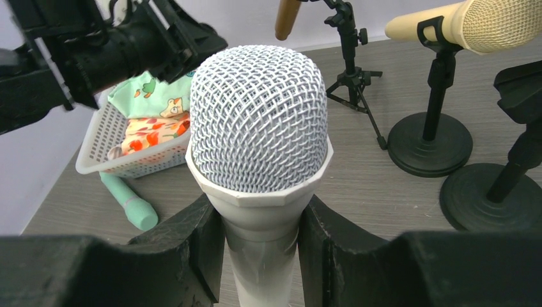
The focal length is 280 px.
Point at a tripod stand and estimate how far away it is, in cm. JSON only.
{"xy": [355, 78], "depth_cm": 42.3}
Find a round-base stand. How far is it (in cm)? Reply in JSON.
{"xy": [427, 159], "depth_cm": 38.9}
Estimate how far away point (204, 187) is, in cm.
8.7
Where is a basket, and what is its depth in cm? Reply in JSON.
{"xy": [160, 157], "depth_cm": 51.0}
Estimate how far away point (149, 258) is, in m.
0.047
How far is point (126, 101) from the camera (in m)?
0.661
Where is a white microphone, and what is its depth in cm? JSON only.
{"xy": [260, 150], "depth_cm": 7.7}
